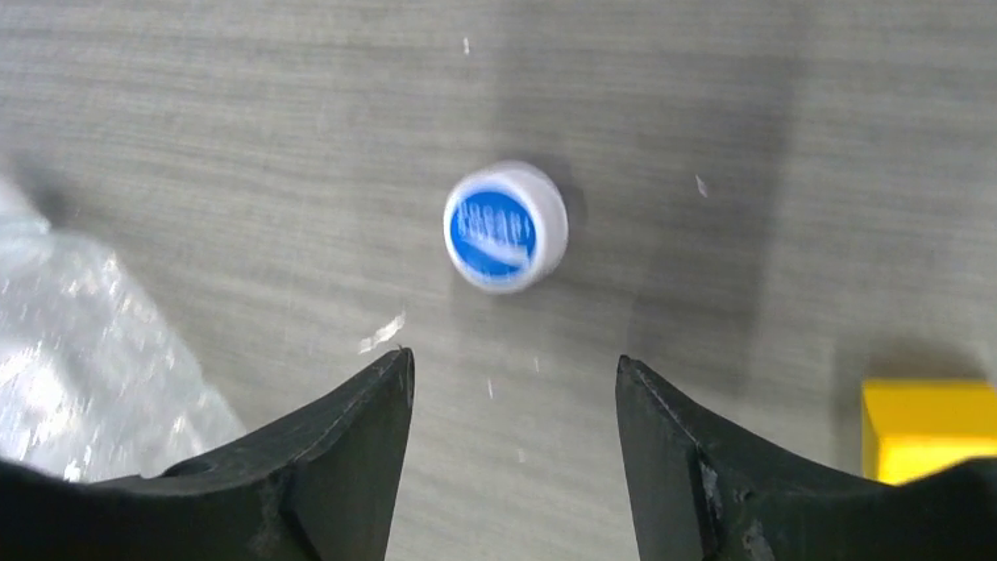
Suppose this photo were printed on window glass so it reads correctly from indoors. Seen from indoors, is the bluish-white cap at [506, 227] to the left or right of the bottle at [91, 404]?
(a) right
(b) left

(a) right

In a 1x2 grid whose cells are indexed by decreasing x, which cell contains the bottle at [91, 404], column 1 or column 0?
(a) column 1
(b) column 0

(a) column 1

